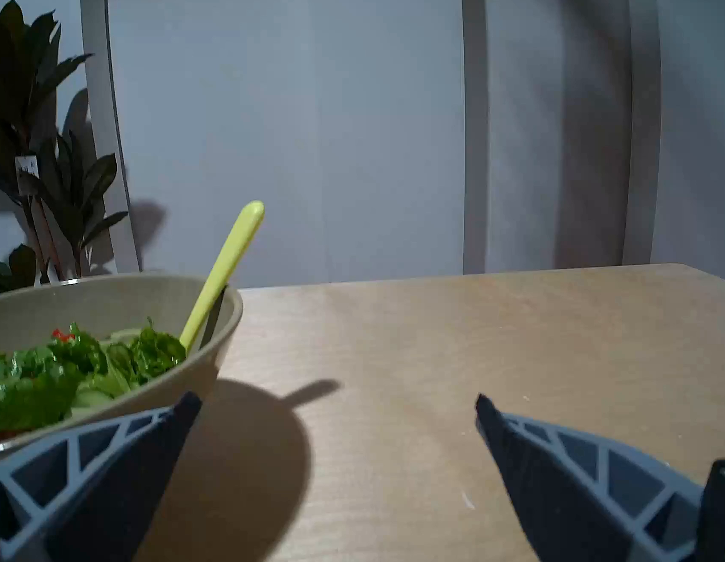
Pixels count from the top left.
Question: From where this photo was taken, how far away is point (146, 202)?
A. 2.54 metres
B. 1.58 metres
C. 0.98 metres
Answer: B

Question: From where this photo was taken, how far away is point (20, 195)?
A. 0.62 metres
B. 1.18 metres
Answer: B

Question: From where this photo was taken, how far away is point (539, 61)?
A. 1.60 metres
B. 5.34 metres
C. 2.92 metres
Answer: A

Question: From where this photo was taken, how far away is point (424, 130)?
A. 0.91 metres
B. 1.45 metres
C. 0.36 metres
D. 0.57 metres
Answer: B

Question: From where this photo was taken, how far away is point (502, 349)?
A. 0.35 metres
B. 0.51 metres
C. 0.74 metres
Answer: A

Question: From where this photo was taken, how far away is point (447, 481)?
A. 0.21 metres
B. 0.31 metres
Answer: A

Question: distance camera point (654, 59)
A. 1.47 metres
B. 0.70 metres
C. 3.10 metres
Answer: A

